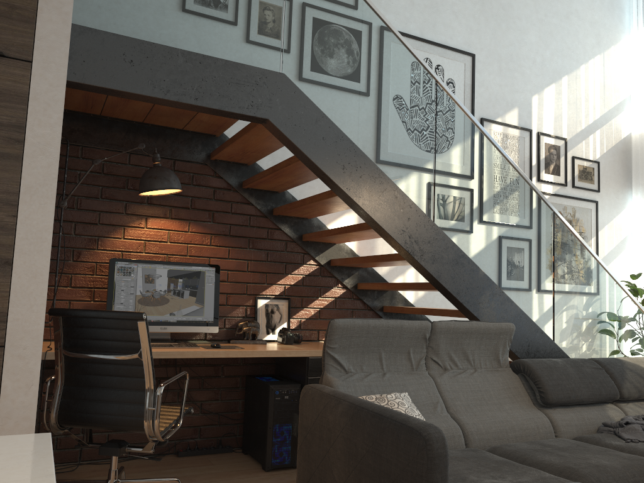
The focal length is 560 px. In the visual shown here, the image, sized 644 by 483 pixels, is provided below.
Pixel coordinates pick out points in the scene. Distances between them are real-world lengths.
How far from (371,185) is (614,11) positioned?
484 centimetres

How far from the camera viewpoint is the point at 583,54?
5950 millimetres

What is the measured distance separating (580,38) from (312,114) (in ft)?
14.1

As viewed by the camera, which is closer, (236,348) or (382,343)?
(382,343)

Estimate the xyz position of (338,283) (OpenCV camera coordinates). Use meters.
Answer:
(0.13, 0.33, 4.41)

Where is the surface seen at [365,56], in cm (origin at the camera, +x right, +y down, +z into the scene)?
(26, -109, 328)

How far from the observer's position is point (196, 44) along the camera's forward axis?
282 cm

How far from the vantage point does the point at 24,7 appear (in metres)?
2.29

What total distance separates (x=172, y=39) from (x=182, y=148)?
1218 millimetres

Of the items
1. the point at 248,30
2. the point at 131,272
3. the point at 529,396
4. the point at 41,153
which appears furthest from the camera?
the point at 131,272

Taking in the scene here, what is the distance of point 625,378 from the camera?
11.7 feet

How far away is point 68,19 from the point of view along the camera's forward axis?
2.36m

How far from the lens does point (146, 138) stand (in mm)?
3798

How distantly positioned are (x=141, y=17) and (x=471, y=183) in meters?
2.16

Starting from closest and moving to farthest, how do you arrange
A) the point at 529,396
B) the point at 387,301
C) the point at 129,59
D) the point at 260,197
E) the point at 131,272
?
the point at 129,59 → the point at 529,396 → the point at 131,272 → the point at 260,197 → the point at 387,301

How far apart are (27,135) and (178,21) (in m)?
0.97

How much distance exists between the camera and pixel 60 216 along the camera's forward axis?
325cm

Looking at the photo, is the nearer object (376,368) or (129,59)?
(129,59)

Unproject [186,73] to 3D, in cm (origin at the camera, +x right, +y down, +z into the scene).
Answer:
(-67, -83, 274)

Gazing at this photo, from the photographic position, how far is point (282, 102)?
9.72 ft

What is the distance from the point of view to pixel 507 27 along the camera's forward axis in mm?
5460

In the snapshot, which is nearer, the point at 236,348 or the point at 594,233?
the point at 236,348

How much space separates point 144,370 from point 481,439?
1.70 meters
